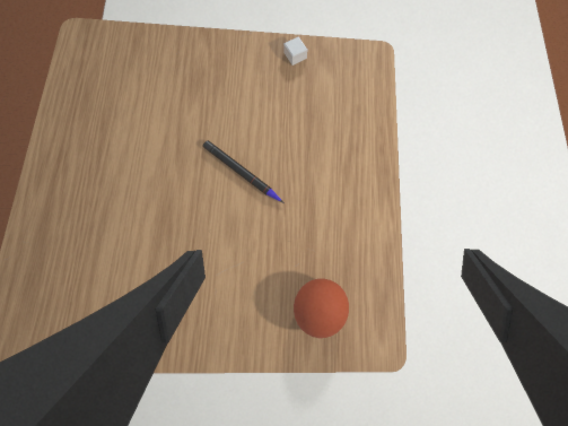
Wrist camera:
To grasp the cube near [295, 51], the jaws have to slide left.
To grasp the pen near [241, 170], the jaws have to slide left.
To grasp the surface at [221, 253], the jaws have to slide left.
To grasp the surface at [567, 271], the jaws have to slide right.
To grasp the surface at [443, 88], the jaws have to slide right.
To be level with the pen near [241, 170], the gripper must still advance 29.8 cm.
